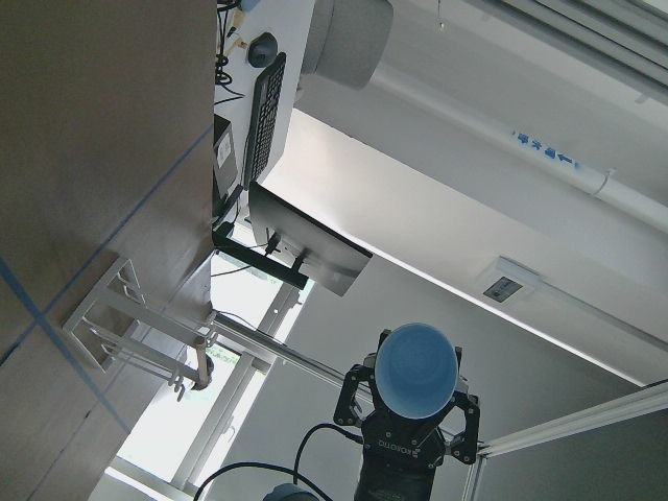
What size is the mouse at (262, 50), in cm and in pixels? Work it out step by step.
Actual size ~ 6.6 cm
Opposite edges: (253, 41), (273, 61)
Size in the image = sqrt((273 - 253)**2 + (61 - 41)**2) = 28 px
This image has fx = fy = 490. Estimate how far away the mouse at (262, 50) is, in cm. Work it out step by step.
Depth = focal length * actual size / size in the image = 490 * 6.6 / 28 = 115.5 cm
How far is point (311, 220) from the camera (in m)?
1.062
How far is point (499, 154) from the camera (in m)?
2.513
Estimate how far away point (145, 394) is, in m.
1.227
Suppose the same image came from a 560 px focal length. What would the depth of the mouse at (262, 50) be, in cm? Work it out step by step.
Depth = focal length * actual size / size in the image = 560 * 6.6 / 28 = 132.0 cm
